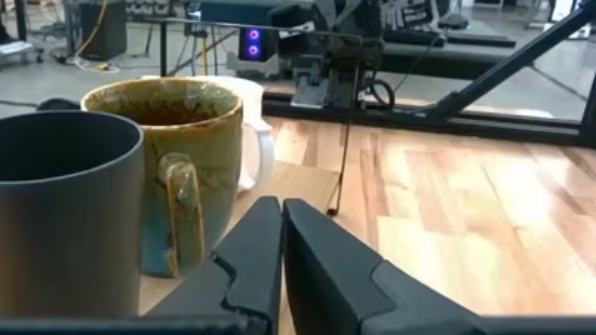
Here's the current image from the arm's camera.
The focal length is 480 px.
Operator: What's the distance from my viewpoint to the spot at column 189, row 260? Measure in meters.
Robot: 0.268 metres
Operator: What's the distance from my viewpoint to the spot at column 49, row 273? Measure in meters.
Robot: 0.177 metres
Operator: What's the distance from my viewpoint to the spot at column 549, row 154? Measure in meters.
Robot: 0.697 metres
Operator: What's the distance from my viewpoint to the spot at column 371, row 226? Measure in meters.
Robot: 0.492 metres
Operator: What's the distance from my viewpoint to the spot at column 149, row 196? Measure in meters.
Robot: 0.274 metres
